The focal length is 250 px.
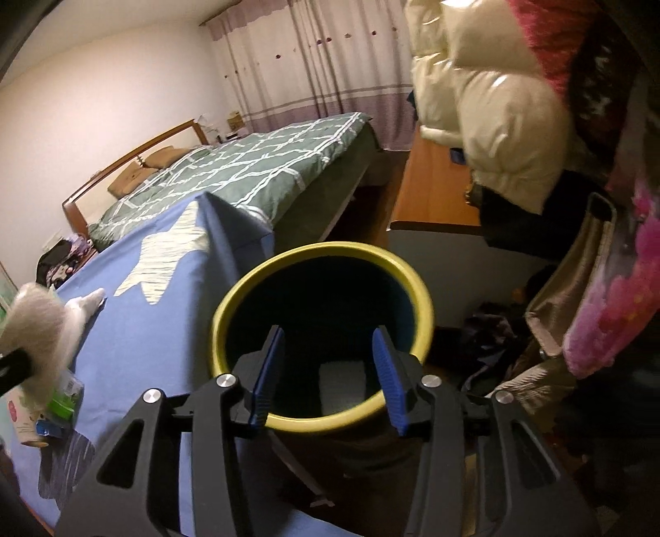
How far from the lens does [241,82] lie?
245.1 centimetres

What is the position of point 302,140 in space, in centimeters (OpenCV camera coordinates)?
(-15.5, -79.5, 140.3)

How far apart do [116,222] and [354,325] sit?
196.1 cm

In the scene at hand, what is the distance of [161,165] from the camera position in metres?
1.918

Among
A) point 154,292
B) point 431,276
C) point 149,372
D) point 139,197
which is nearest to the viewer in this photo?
point 149,372

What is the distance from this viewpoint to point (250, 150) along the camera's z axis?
1.578m

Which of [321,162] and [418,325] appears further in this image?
[321,162]

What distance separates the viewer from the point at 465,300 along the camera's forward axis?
600 millimetres

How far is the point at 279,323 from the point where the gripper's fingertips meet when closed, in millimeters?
226

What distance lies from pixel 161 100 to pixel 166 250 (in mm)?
2966

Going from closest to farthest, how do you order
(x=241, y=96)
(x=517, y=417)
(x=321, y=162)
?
(x=517, y=417), (x=321, y=162), (x=241, y=96)

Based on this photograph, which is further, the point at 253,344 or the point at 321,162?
the point at 321,162

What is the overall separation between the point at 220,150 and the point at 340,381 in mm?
2319

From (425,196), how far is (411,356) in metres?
0.607

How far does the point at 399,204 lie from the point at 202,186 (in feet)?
3.619

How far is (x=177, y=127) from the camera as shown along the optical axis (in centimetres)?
221.8

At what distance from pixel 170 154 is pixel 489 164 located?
2792 mm

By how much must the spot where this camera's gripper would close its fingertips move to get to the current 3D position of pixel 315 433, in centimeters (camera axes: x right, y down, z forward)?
(-1.0, 8.1, 2.8)

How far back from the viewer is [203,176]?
1.411 m

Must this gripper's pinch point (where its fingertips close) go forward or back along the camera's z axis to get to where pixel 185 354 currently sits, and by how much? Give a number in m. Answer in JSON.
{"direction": "forward", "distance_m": 0.051}

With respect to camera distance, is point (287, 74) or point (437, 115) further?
point (287, 74)

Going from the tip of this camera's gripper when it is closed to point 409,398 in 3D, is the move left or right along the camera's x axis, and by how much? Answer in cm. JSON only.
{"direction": "right", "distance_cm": 2.5}

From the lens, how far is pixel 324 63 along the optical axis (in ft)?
6.831

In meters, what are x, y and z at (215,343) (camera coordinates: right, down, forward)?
(-0.115, 0.074, 0.236)

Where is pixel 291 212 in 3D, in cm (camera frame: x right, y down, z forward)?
(-14.1, -22.6, 95.8)

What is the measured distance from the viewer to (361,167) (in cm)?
159.9

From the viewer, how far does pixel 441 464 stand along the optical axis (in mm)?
43
